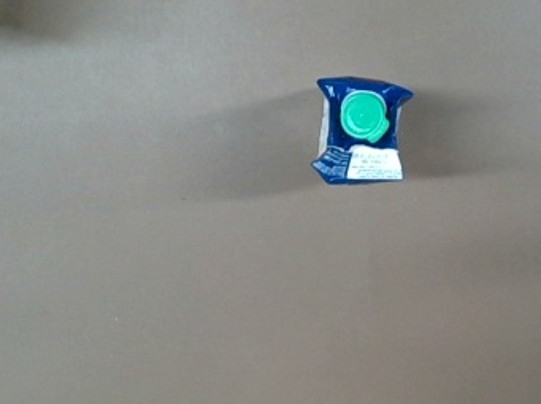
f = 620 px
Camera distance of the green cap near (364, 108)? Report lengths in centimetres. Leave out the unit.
41.9
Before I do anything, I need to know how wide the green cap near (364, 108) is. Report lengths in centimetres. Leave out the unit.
3.0
